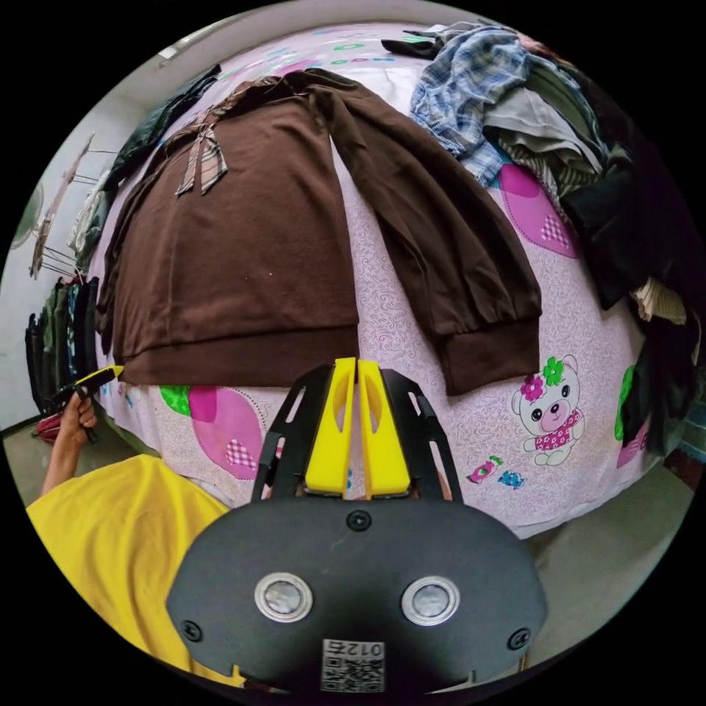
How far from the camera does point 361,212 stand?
20.7 centimetres

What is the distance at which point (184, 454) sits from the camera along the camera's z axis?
280 millimetres

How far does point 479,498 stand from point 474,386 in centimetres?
17.1

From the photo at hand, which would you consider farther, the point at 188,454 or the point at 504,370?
the point at 188,454

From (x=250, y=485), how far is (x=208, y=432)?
10.6cm

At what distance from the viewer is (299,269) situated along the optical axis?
0.217 meters

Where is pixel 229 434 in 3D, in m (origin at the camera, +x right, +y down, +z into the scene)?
(-0.181, 0.108, 0.255)

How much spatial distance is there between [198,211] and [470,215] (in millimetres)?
391

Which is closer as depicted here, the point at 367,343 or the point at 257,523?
the point at 257,523

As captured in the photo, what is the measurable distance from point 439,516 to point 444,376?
0.577 ft

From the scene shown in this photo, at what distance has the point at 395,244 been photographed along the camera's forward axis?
0.197 metres

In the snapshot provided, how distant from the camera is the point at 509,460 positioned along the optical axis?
0.676ft

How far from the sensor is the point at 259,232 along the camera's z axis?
0.218 m

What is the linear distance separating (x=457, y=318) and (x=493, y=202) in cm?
14.3

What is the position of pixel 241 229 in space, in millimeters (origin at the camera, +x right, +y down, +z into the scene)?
(-153, -175, 221)

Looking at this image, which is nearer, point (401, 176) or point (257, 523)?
point (257, 523)

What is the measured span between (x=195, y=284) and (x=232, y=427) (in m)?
0.213

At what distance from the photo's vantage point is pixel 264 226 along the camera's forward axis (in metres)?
0.217

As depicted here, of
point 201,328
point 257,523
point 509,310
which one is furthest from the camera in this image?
point 201,328

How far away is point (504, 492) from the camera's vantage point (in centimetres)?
21.0

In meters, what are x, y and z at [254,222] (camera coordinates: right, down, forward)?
(-0.132, -0.181, 0.218)

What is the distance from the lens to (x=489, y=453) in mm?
209

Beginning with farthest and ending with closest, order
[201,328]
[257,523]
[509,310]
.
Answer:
1. [201,328]
2. [509,310]
3. [257,523]
